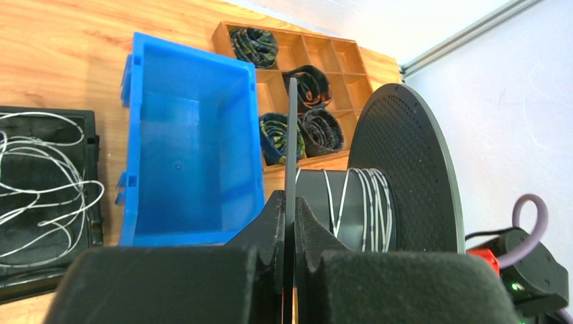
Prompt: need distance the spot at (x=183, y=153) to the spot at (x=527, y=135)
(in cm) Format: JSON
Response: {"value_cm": 76.4}

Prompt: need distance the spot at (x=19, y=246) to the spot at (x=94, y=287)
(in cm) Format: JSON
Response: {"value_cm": 38.2}

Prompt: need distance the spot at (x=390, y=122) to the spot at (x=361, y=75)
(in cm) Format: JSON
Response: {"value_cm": 53.8}

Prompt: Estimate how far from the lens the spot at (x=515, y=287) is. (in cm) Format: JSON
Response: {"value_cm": 24.8}

